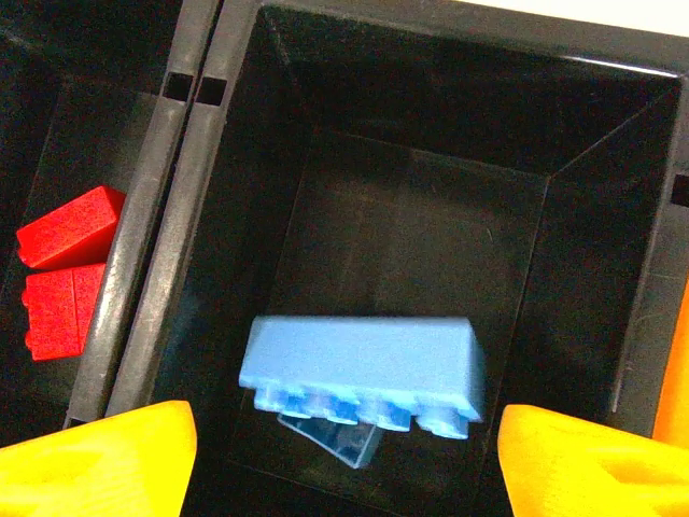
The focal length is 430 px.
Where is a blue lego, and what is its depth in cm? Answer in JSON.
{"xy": [361, 361], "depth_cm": 11.8}
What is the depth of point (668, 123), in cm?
9.6
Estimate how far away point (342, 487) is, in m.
0.167
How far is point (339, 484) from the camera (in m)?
0.167
